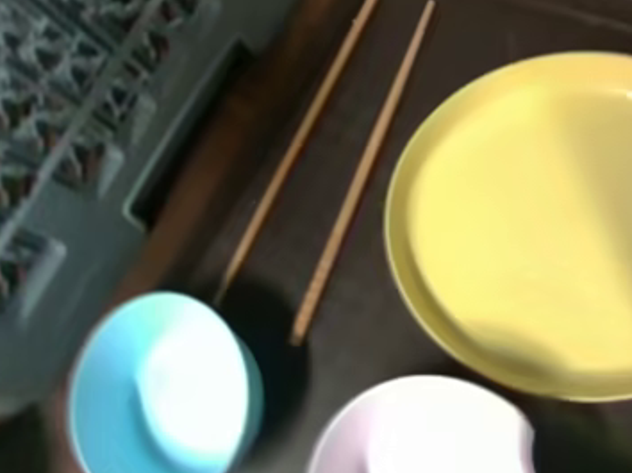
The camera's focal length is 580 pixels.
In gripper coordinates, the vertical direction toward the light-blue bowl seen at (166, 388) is down.
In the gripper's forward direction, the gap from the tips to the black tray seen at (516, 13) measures 31.1cm.
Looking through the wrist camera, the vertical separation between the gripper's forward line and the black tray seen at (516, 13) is 4.9cm up.
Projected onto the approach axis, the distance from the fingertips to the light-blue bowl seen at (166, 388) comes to 22.8cm.
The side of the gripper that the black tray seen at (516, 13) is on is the right.
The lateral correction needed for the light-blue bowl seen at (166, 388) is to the left.
